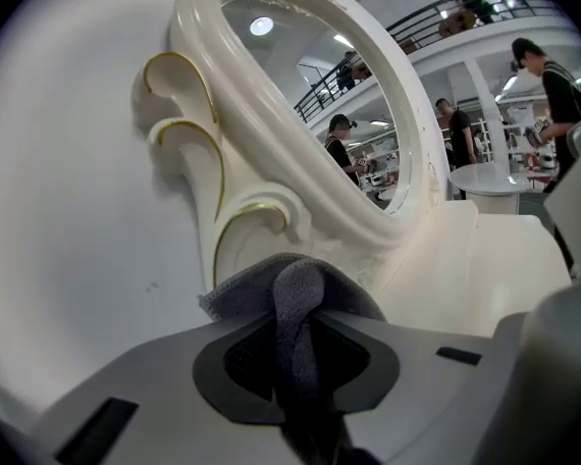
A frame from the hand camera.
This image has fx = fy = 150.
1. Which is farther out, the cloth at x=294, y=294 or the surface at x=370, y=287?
the surface at x=370, y=287
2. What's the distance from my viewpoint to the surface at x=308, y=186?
10.9 cm
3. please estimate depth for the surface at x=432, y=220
34.2 cm
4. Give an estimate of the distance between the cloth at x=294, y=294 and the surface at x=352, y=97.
445.5 cm
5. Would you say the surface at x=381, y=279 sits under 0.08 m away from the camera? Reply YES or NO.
NO
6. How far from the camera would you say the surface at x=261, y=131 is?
8.9 cm
